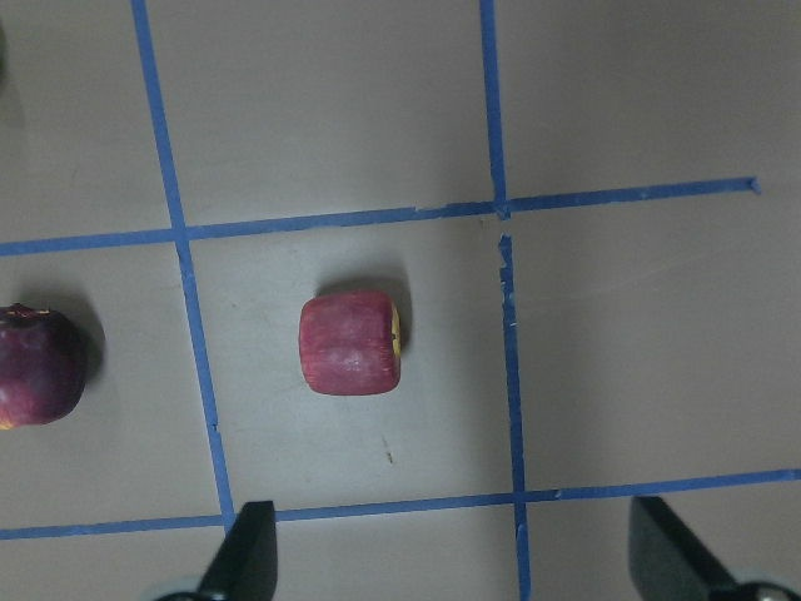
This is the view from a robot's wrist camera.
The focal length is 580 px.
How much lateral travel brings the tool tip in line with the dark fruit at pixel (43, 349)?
It's 26.8 centimetres left.
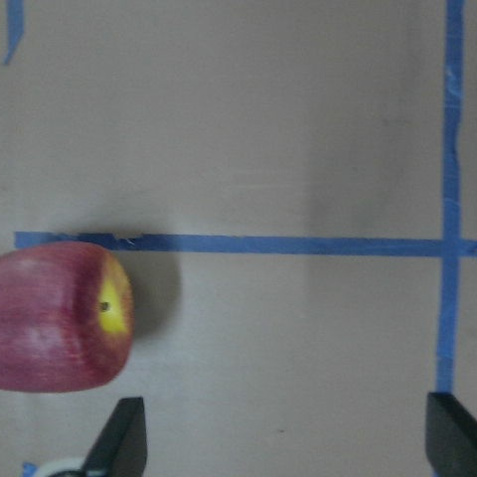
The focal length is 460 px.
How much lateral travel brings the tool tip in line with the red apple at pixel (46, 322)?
It's 10.3 centimetres left.
